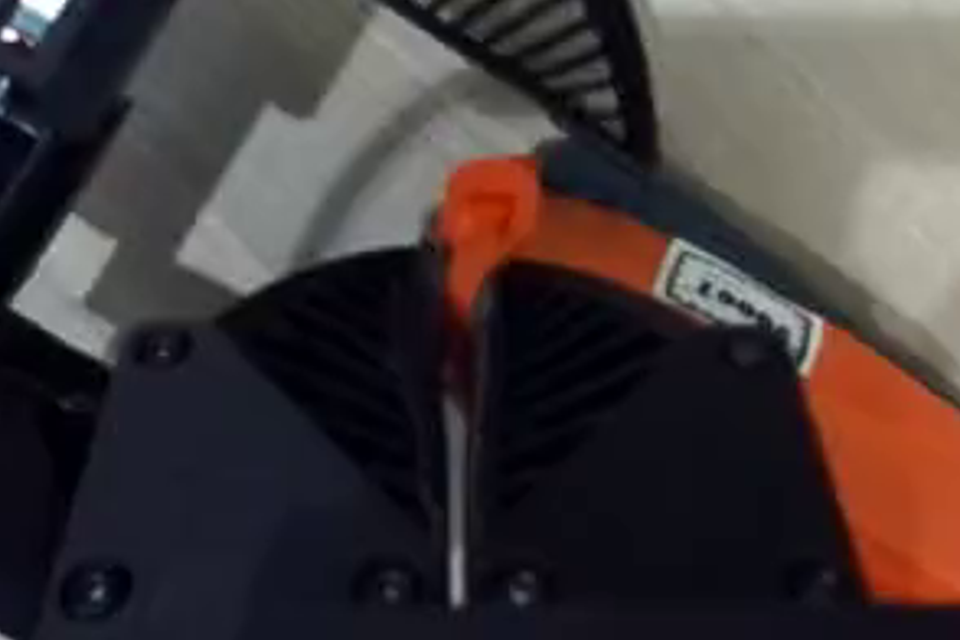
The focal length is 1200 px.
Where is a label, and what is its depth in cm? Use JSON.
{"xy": [703, 282], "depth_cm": 24.0}
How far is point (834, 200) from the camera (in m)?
0.300
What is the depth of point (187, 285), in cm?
32.4
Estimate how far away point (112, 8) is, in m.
0.192
